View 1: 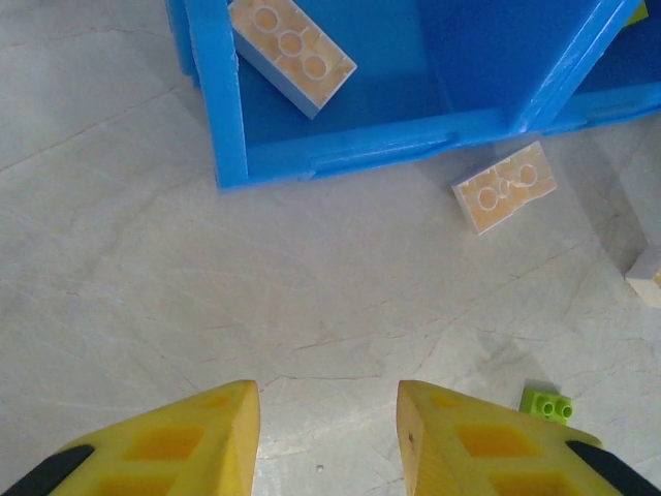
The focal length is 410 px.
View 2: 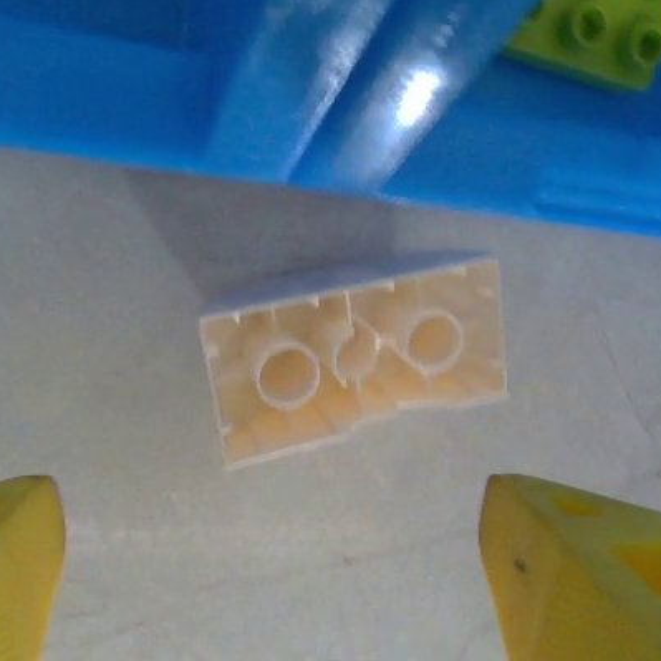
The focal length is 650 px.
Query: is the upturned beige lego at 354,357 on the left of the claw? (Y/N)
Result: N.
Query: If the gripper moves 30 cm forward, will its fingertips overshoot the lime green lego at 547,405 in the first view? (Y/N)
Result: Y.
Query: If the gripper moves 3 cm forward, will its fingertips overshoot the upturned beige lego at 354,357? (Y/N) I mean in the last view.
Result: N.
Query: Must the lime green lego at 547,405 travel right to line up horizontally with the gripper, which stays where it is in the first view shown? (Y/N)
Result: N.
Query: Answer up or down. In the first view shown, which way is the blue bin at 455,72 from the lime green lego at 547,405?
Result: Up.
